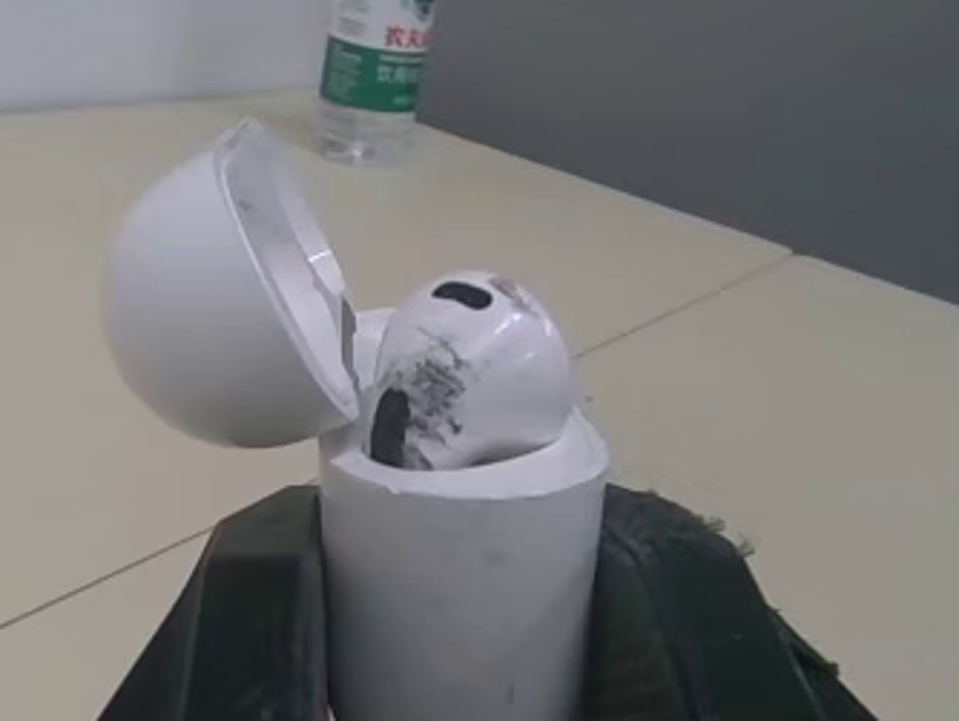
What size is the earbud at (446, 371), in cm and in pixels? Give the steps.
Physical span ≈ 1.3 cm
Edges: (374, 371), (569, 371)
Span in pixels = 569 - 374 = 195 px
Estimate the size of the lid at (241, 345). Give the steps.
Physical span ≈ 2.0 cm
Edges: (163, 180), (287, 442)
Span in pixels = √((287 - 163)² + (442 - 180)²) = 290 px
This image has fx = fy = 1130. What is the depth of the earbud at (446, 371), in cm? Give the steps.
Depth = focal length · physical span / span in pixels = 1130 · 1.3 / 195 = 7.5 cm
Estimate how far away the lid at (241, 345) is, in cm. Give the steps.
Depth = focal length · physical span / span in pixels = 1130 · 2.0 / 290 = 7.8 cm
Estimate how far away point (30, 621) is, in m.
0.284
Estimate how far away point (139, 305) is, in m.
0.075
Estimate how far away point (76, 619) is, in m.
0.288
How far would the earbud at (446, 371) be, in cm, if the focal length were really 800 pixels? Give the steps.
Depth = focal length · physical span / span in pixels = 800 · 1.3 / 195 = 5.3 cm
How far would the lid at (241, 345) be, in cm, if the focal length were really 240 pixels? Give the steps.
Depth = focal length · physical span / span in pixels = 240 · 2.0 / 290 = 1.7 cm
